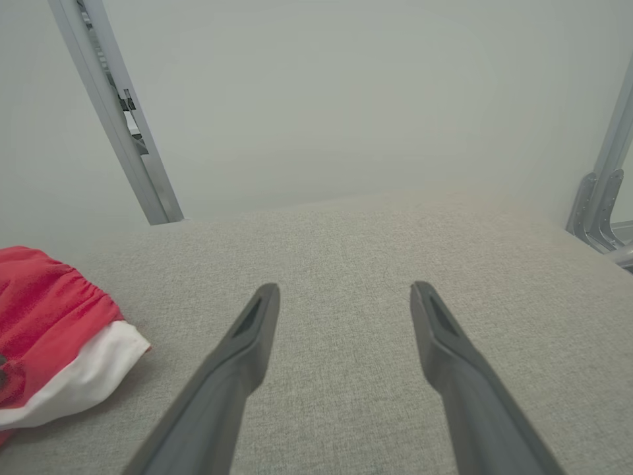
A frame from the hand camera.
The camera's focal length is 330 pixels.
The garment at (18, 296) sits 7.8 inches from the camera.
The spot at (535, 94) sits 25.2 inches from the camera.
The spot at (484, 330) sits 8.3 inches from the camera.
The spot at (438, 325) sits 3.2 inches from the camera.
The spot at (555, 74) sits 24.4 inches from the camera.
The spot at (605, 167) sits 27.7 inches from the camera.
